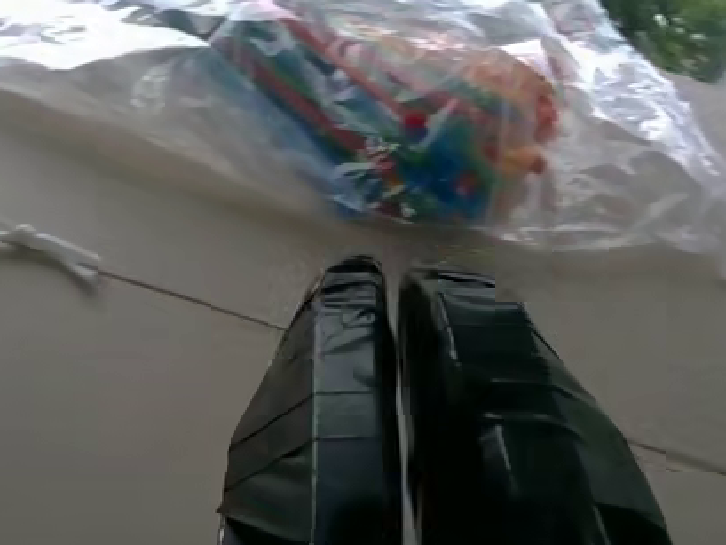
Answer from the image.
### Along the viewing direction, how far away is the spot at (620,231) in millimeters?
336 mm

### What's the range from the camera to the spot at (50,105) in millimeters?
291 mm

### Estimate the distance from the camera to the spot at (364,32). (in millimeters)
311 mm

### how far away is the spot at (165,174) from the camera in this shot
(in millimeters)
291 mm

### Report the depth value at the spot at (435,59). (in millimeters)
305 mm

